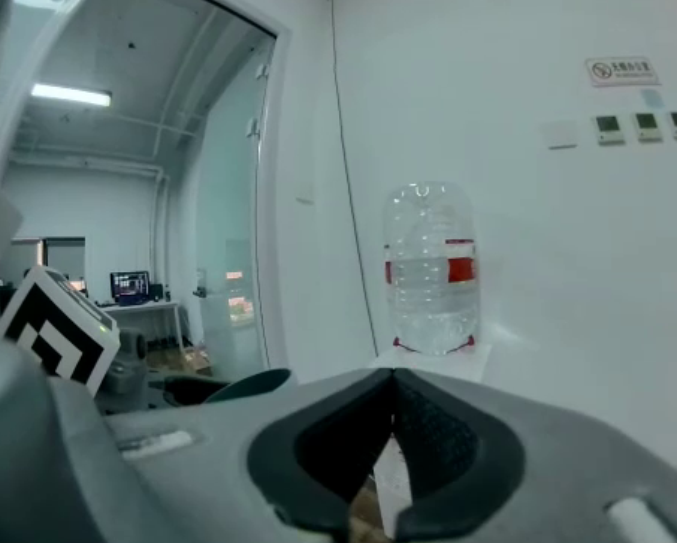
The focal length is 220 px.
Q: How far would I have to move to get from point column 443, row 100 to point column 232, row 166 in a straight line?
[1] 80 inches [2] 20 inches [3] 40 inches [4] 161 inches
A: [3] 40 inches
Q: Looking at this photo, what's the depth of point column 232, row 166?
[1] 42 inches [2] 61 inches
A: [1] 42 inches
Q: From where the camera sits, does point column 416, row 168 lie nearer than point column 322, row 78?
[1] No [2] Yes
A: [2] Yes
Q: How far into the scene is point column 328, row 226, counting from the camera?
[1] 40 inches [2] 21 inches
A: [1] 40 inches
Q: Could you estimate how far point column 443, row 100 is from the camera?
[1] 91 inches [2] 24 inches [3] 47 inches [4] 177 inches
A: [2] 24 inches
Q: Quick one: depth of point column 192, row 220?
[1] 23 inches [2] 103 inches [3] 49 inches
A: [2] 103 inches
Q: please estimate depth for point column 579, row 265
[1] 9 inches [2] 16 inches
A: [2] 16 inches
